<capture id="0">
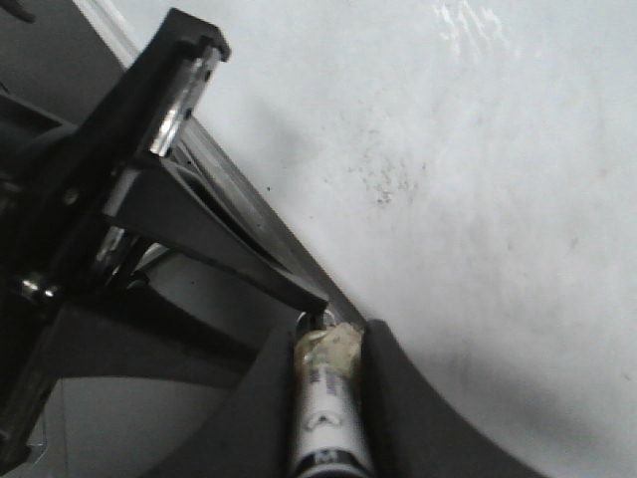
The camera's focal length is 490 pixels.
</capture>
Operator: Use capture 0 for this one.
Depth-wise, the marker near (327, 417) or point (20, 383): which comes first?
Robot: the marker near (327, 417)
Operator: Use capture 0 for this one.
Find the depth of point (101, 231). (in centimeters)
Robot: about 15.7 cm
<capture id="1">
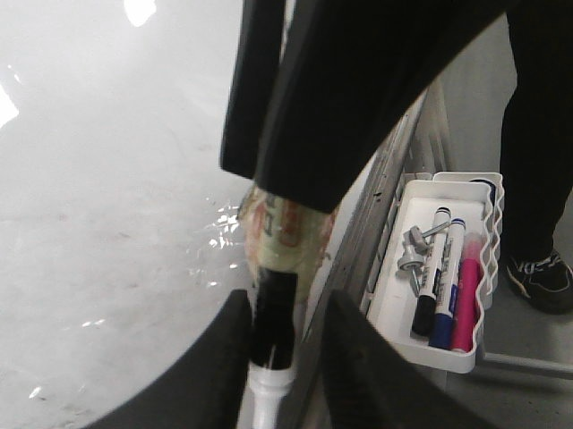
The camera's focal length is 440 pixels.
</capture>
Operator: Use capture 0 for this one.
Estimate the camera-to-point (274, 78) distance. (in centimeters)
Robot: about 27.0 cm
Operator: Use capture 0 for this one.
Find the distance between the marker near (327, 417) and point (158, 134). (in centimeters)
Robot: about 10.8 cm
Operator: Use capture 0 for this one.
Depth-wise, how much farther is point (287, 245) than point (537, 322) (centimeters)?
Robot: about 9.4 cm
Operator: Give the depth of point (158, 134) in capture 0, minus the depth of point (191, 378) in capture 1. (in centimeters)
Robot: 8.1 cm
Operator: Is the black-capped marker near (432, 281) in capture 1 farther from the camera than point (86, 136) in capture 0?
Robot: yes
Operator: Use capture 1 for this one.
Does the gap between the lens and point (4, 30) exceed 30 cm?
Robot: no
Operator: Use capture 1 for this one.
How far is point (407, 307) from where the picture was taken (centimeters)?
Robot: about 39.3 cm
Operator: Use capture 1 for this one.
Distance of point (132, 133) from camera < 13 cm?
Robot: no
